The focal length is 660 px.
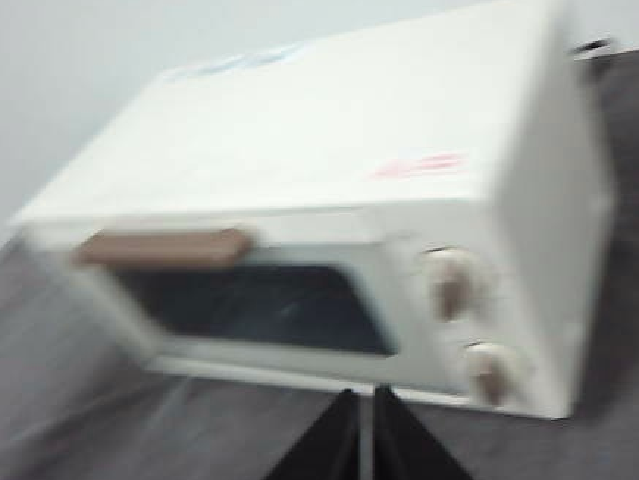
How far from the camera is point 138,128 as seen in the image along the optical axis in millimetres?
515

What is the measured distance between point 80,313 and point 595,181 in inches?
22.20

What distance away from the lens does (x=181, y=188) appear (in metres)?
0.409

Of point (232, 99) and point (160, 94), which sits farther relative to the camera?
point (160, 94)

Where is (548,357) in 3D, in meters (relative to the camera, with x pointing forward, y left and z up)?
(0.351, -0.124, -0.064)

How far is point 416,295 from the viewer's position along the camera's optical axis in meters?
0.357

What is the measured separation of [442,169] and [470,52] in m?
0.112

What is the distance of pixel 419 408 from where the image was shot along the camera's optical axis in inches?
18.35

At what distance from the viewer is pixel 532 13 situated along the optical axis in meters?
0.389

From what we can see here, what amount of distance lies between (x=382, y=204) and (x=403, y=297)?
0.232ft

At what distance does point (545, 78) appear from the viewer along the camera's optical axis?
35.5cm

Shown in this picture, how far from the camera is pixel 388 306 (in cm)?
37.8

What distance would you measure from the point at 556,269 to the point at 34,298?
662 millimetres

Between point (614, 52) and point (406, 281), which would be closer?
point (406, 281)

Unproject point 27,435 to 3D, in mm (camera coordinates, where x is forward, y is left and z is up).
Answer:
(628, 268, -180)

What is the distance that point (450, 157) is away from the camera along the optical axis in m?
0.315

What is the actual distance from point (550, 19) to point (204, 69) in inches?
11.44

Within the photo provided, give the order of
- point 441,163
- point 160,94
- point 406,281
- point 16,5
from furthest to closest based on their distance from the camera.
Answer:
point 16,5, point 160,94, point 406,281, point 441,163

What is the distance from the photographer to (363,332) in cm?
41.5

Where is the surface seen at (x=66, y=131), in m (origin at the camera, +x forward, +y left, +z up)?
(1.096, 0.402, 0.174)

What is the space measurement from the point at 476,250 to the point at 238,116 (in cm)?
21.4

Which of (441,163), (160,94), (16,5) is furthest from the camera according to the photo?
(16,5)

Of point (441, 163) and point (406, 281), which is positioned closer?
point (441, 163)
